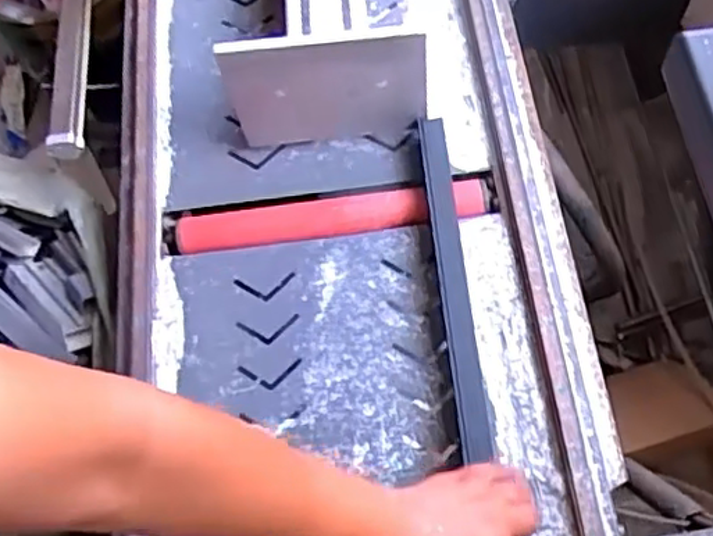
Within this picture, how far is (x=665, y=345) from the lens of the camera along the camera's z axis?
4.550ft

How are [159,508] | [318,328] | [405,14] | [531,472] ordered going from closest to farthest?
[159,508]
[531,472]
[318,328]
[405,14]

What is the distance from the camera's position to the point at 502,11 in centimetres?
93.3

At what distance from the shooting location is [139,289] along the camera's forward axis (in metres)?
0.797

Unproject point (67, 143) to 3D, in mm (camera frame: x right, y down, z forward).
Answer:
(-296, -131, 885)

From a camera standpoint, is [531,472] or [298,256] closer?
[531,472]

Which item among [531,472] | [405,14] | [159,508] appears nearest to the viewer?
[159,508]

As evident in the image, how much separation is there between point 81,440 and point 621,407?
1.016m

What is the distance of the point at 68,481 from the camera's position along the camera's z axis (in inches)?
15.76

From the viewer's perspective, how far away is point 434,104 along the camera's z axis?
85.9 centimetres

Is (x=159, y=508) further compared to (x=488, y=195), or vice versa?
(x=488, y=195)

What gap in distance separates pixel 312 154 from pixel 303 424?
27.6cm

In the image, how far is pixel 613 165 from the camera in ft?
5.352

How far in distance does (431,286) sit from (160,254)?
263 mm

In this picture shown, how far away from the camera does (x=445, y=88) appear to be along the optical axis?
865 mm

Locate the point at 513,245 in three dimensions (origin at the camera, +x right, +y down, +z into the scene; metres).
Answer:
(0.154, -0.022, 0.788)

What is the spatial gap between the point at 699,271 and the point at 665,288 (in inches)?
3.29

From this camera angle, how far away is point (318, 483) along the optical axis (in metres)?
0.506

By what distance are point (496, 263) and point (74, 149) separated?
1.507 feet

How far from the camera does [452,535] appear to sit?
1.902 feet

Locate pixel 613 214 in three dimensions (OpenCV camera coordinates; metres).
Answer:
(0.530, -0.110, 1.635)

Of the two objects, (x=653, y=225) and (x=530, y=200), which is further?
(x=653, y=225)

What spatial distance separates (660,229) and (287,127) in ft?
3.071
